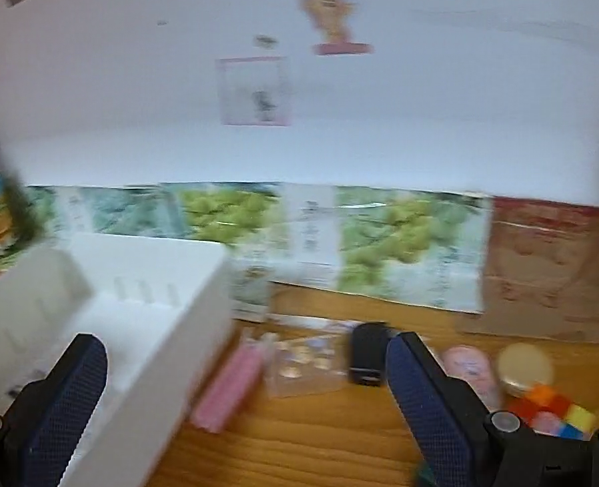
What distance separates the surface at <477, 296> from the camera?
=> The range from the camera to the surface at <477, 296> is 400 mm.
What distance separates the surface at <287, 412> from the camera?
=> The range from the camera to the surface at <287, 412> is 314 mm.
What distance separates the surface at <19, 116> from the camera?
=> The range from the camera to the surface at <19, 116> is 493 mm.
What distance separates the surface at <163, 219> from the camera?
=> The range from the camera to the surface at <163, 219> is 509 mm.
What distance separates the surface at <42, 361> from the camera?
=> The range from the camera to the surface at <42, 361> is 366 mm.
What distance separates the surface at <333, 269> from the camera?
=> The range from the camera to the surface at <333, 269> is 466 mm.
